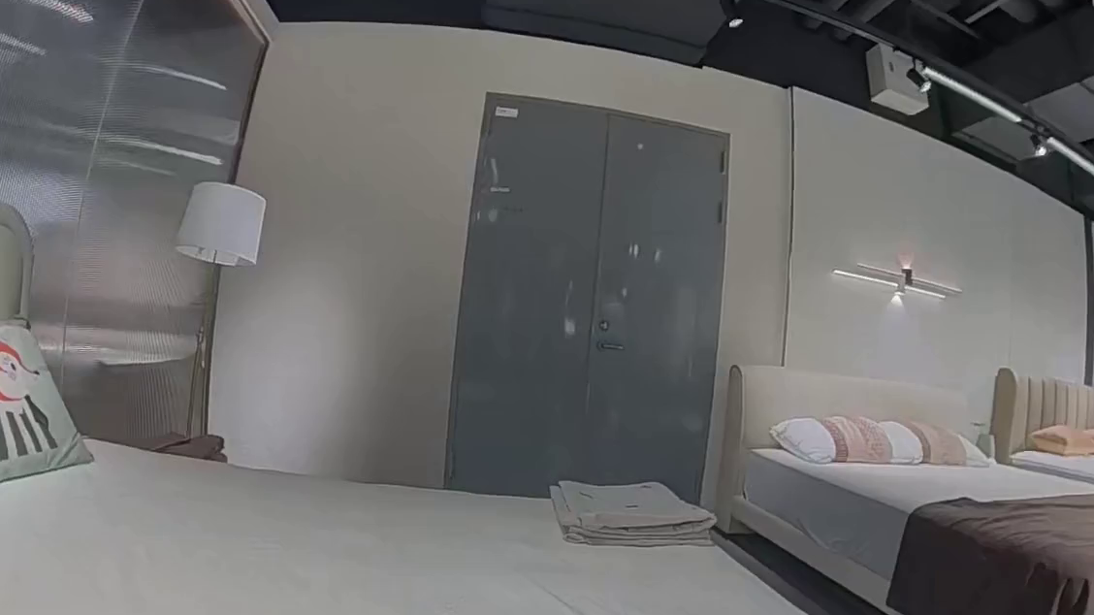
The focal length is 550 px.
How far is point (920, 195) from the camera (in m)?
3.21
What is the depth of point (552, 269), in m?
2.90
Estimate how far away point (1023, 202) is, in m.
3.39
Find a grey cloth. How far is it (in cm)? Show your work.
Location: (646, 513)
Edges: (555, 513), (711, 514)
Span in the image = √((711 − 555)² + (514 − 513)²) = 156 px
Real span ≈ 31.4 cm
Distance from the camera = focal length × real span ÷ span in the image = 550 × 31.4 ÷ 156 = 110.7 cm
